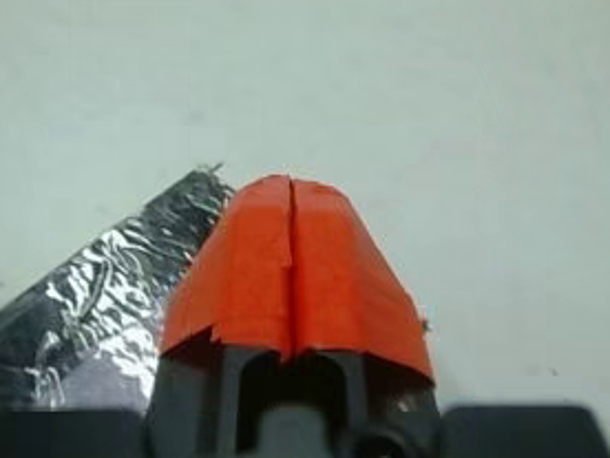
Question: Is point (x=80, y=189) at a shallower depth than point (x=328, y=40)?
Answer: Yes.

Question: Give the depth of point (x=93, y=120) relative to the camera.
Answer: Depth: 16.1 centimeters.

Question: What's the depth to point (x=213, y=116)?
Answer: Somewhere near 17.1 centimeters.

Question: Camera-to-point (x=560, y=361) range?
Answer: 14.8 centimeters from the camera.

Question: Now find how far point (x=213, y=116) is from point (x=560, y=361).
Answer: Approximately 10.2 centimeters.

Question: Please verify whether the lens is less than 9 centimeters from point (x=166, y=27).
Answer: No.

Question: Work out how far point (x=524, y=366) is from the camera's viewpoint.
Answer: Looks like 14.4 centimeters.

